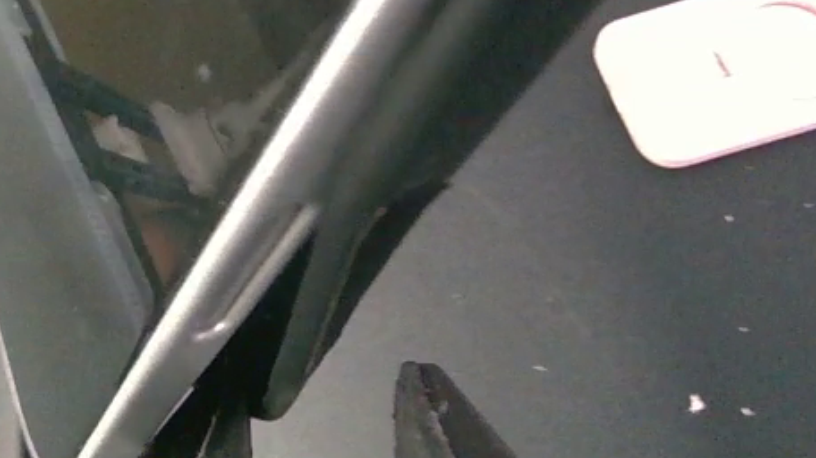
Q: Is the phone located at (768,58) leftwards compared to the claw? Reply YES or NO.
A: NO
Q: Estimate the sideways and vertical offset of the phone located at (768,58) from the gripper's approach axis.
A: right by 20.1 centimeters, then down by 2.4 centimeters
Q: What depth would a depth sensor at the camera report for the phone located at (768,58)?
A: 31.1 centimeters
